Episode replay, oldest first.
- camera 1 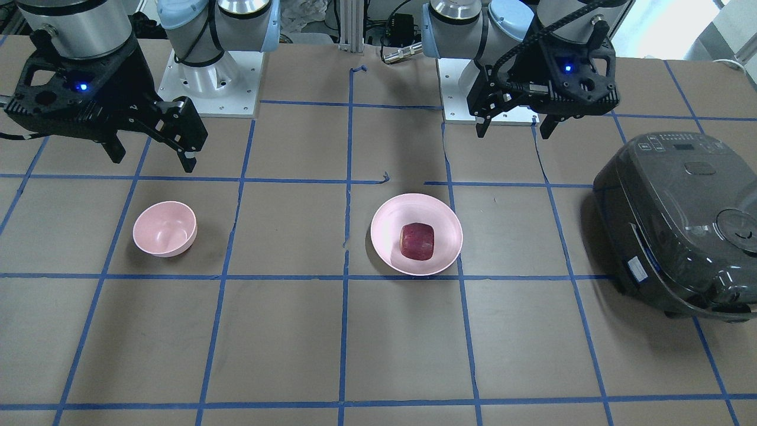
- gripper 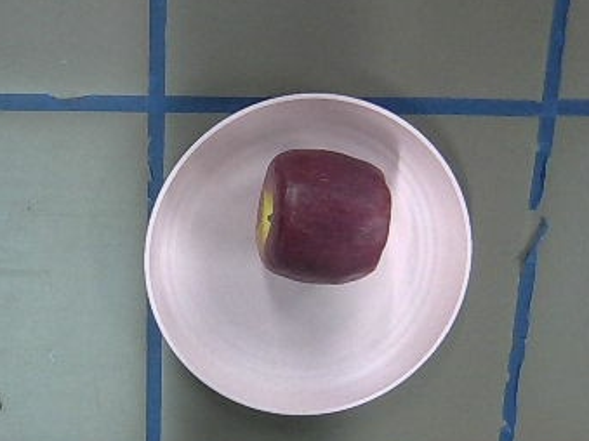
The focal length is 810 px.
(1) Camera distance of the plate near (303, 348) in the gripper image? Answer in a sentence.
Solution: The plate near (303, 348) in the gripper image lies at roughly 527 mm from the camera.
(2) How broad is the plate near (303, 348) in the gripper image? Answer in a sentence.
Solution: Edge to edge, the plate near (303, 348) in the gripper image spans 198 mm.
